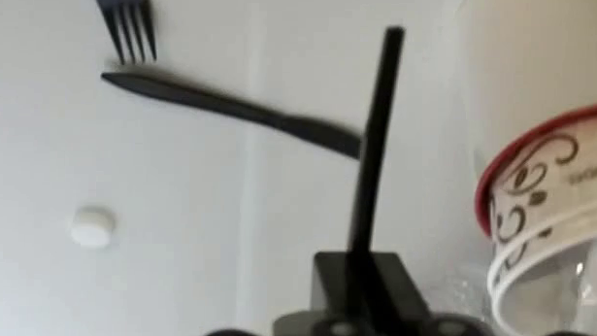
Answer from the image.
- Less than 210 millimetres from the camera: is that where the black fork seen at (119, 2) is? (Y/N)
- N
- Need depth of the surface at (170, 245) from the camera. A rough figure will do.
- 457 millimetres
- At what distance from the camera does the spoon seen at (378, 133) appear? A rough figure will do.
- 158 millimetres
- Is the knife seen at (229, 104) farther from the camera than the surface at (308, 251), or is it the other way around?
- The surface at (308, 251)
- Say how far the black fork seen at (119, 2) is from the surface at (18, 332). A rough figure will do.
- 315 millimetres
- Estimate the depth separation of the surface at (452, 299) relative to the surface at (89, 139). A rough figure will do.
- 79 millimetres
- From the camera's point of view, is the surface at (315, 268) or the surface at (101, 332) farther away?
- The surface at (101, 332)
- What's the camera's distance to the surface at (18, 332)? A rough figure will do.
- 525 millimetres
